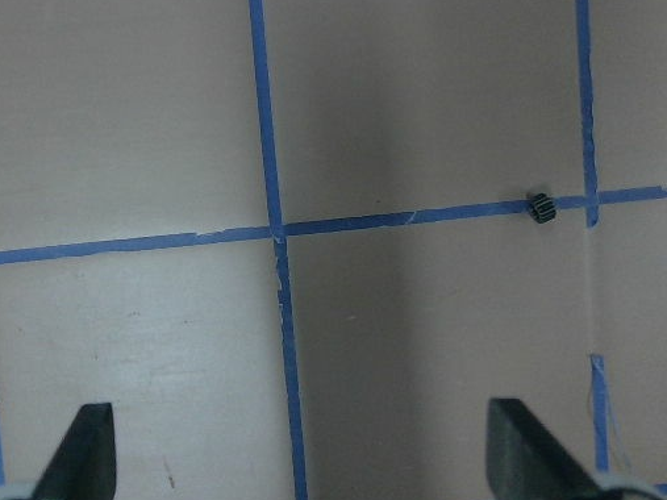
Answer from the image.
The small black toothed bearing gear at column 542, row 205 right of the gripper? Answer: yes
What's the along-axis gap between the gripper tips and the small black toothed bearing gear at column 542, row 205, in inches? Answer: 12.2
